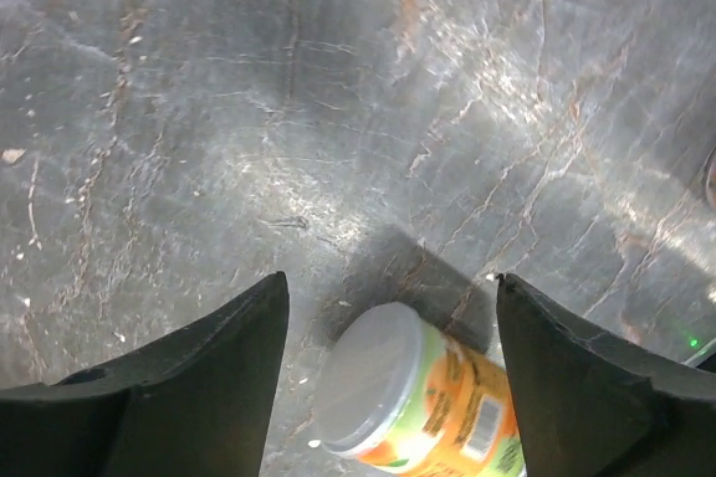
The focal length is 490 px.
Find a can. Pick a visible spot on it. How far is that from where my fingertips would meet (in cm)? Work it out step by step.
Where the fingertips would meet: at (391, 291), depth ≈ 14.9 cm
Can: at (413, 403), depth ≈ 20.3 cm
Forward = object depth - fingertip depth = 20.3 - 14.9 = 5.4 cm
Right of the fingertips ≈ 0.8 cm
Down from the fingertips ≈ 5.3 cm
Straight-line distance = √(forward² + right² + down²) = √(5.4² + 0.8² + 5.3²) = 7.6 cm
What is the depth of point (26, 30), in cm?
18.1
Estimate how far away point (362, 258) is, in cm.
24.6
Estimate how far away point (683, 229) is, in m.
0.26
